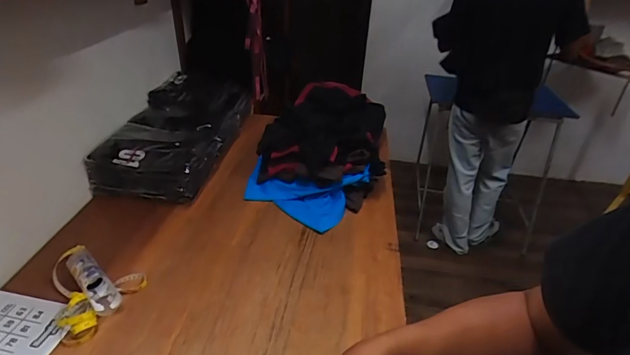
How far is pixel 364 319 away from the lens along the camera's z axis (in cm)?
89.9

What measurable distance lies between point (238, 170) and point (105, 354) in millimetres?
667

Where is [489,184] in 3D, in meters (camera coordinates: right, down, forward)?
(0.964, 0.037, 2.221)

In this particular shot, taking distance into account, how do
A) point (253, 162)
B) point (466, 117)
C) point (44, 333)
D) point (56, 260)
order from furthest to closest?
point (466, 117) > point (253, 162) > point (56, 260) > point (44, 333)

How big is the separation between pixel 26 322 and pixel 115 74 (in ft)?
2.654

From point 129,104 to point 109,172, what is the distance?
1.117 ft

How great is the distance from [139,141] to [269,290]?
0.627 m

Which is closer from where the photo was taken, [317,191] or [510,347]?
[510,347]

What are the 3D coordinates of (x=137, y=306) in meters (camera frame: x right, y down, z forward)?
(-0.386, 0.280, 0.871)

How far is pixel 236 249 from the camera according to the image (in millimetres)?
1061

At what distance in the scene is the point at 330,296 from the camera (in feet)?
3.125

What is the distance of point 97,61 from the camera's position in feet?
4.099

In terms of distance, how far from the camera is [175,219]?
44.44 inches

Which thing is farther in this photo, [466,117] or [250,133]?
[466,117]

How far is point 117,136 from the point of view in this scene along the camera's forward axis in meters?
1.214

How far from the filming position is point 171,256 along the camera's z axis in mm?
1013

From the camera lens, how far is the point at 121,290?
34.88 inches

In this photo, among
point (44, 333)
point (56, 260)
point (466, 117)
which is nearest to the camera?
point (44, 333)

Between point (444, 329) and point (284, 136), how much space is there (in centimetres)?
91.1

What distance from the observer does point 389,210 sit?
4.069 ft

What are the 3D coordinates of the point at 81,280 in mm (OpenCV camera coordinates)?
(-501, 221, 862)

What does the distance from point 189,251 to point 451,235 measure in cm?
162.9
